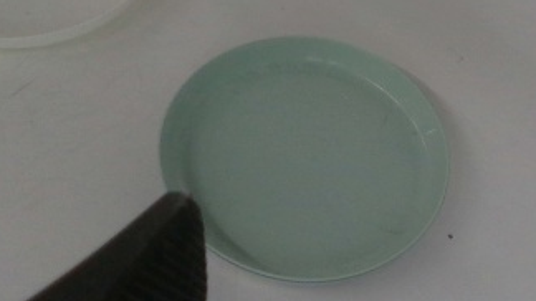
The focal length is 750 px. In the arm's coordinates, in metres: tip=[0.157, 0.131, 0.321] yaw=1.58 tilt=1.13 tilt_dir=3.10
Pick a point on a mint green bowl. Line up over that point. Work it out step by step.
Mint green bowl: at (303, 156)
Where the gripper would land: below the image
Error right in the image: about -0.012 m
Error up in the image: about 0.235 m
Image right, in the arm's axes = (cos(yaw), sin(yaw)) = (cos(1.58), sin(1.58)) = (-0.009, 1.000)
Image up, in the arm's axes = (-sin(yaw), cos(yaw)) = (-1.000, -0.009)
Move = error right * image right + error up * image up = -0.012 * (-0.009, 1.000) + 0.235 * (-1.000, -0.009) = (-0.235, -0.014) m
Target = tip + move = (0.157, 0.131) + (-0.235, -0.014) = (-0.078, 0.117) m
Length of the move = sqrt((-0.235)^2 + (-0.014)^2) = 0.235 m
Lined up already (within 0.02 m)? 0.235 >= 0.02, so no
